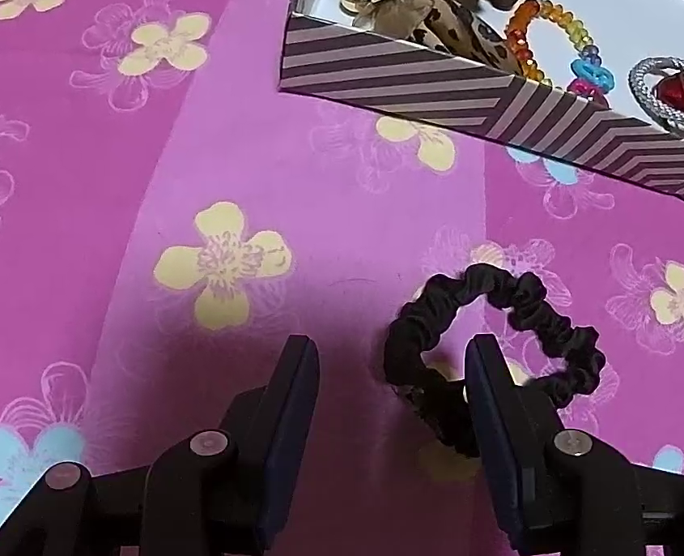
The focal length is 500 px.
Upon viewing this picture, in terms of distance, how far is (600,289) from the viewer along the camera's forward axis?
0.17 metres

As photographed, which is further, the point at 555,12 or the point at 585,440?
the point at 555,12

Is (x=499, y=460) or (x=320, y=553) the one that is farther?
(x=320, y=553)

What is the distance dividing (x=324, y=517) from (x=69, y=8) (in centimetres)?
22.1

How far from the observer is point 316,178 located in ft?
0.54

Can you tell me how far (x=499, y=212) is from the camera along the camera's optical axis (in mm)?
173

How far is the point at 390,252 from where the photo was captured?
15.9 cm

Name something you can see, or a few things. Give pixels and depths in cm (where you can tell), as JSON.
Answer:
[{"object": "amber bead bracelet", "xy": [544, 38]}, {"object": "black scrunchie", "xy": [524, 281], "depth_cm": 15.4}, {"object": "striped box", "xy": [475, 99], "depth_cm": 16.1}]

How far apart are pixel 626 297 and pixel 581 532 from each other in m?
0.14

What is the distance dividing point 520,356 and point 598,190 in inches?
3.36

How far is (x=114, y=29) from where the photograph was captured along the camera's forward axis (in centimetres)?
17.3

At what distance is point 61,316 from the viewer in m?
0.13

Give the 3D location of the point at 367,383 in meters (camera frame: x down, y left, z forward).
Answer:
(0.031, -0.007, 0.143)

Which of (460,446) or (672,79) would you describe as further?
(672,79)

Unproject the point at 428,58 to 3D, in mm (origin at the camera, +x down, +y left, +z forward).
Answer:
(-70, -27, 147)

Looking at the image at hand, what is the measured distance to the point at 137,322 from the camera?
0.14 meters

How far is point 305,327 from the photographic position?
146mm

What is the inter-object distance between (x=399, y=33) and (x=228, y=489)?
0.552 feet
